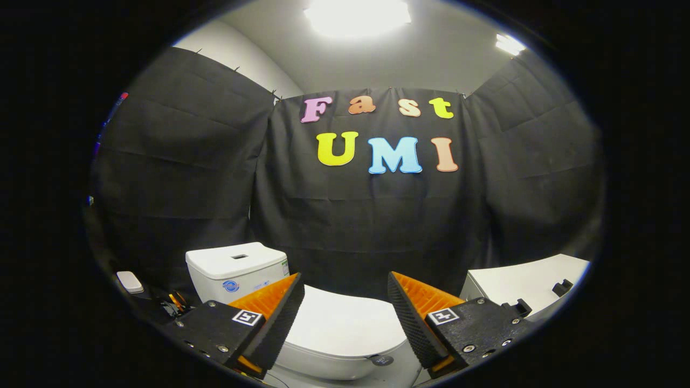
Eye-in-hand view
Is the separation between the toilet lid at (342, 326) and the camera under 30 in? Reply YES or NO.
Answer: YES
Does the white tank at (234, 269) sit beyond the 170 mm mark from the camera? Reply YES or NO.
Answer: YES
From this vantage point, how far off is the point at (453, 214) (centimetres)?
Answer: roughly 107.2 cm
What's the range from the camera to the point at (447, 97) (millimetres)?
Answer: roughly 1159 mm
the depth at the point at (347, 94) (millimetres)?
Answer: roughly 1304 mm
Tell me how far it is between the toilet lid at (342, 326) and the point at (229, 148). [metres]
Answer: roughly 1.378 m
